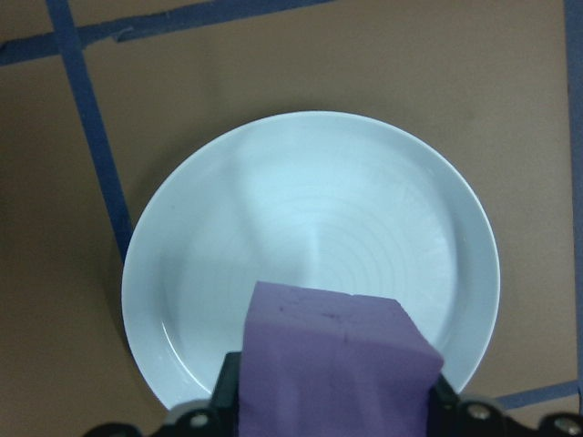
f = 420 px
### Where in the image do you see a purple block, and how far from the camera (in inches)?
column 332, row 363, 5.0 inches

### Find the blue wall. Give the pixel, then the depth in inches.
No blue wall visible

